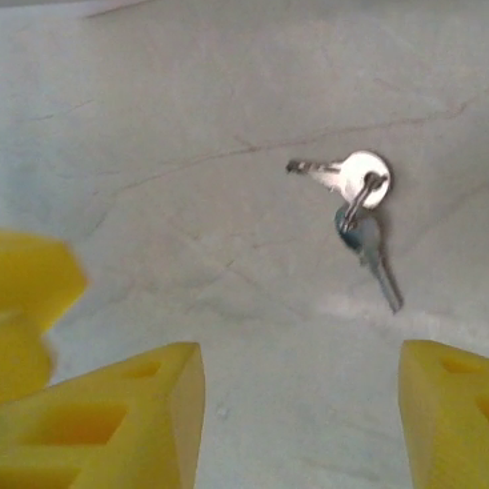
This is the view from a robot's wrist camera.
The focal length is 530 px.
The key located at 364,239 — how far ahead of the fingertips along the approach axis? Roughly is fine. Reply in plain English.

In the gripper's forward direction, the gap from the tips to the key located at 364,239 measures 5 cm.

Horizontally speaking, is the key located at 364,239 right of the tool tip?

Yes

